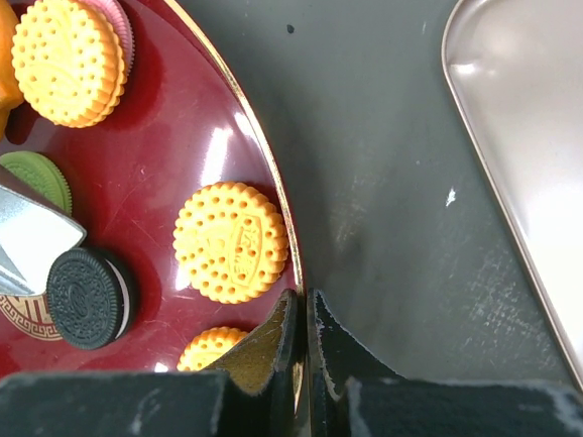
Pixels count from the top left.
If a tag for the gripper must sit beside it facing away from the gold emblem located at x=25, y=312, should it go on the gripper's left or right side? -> right
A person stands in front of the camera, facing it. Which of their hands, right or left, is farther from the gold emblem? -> left
